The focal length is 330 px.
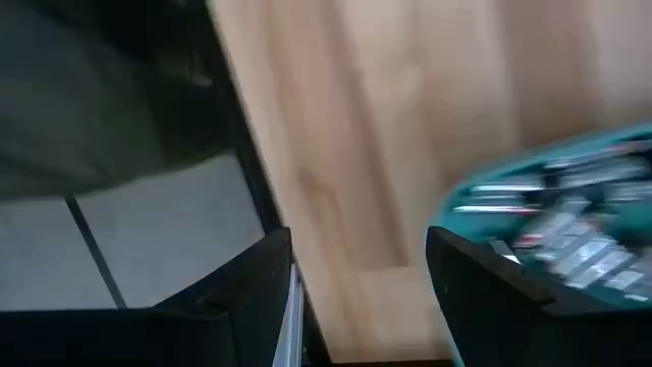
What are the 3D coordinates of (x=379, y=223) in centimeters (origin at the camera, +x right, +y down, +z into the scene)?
(3.6, 3.1, 25.4)

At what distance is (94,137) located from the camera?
0.321 meters

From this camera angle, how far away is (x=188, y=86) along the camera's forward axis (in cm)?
27.4

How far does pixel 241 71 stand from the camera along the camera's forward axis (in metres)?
0.252

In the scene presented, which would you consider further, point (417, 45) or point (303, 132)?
point (303, 132)

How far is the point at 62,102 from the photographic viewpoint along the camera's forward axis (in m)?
0.309

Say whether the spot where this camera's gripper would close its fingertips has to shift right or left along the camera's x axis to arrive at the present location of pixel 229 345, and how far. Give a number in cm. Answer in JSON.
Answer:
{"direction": "left", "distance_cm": 2.8}

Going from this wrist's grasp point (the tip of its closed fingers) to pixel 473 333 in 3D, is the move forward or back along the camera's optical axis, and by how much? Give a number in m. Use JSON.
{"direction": "back", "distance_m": 0.031}

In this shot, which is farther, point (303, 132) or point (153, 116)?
point (153, 116)

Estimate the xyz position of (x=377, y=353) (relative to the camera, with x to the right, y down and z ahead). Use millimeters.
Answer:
(40, 148, 287)

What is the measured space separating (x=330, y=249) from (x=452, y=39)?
177mm

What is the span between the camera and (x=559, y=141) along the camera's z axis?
0.675 ft

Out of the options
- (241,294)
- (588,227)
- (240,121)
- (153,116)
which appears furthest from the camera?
(153,116)

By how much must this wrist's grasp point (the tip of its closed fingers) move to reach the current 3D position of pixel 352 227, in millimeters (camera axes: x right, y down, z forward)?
(6, 16, 153)

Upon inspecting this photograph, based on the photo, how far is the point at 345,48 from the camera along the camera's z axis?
0.227m

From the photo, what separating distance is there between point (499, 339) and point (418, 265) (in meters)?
0.192

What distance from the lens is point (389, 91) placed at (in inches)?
8.91

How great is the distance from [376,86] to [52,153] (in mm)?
323

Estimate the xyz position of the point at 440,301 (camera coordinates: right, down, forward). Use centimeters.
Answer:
(3.1, 3.4, 9.5)

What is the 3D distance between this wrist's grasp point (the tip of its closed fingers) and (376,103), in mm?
144

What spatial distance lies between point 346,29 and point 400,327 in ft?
0.770

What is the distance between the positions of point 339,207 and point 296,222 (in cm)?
4.0

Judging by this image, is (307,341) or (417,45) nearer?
(417,45)

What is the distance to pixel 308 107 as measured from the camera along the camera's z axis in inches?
9.67

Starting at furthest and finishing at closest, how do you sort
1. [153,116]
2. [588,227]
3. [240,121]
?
1. [153,116]
2. [240,121]
3. [588,227]

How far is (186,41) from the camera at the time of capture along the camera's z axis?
259 mm

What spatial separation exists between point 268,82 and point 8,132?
0.266m
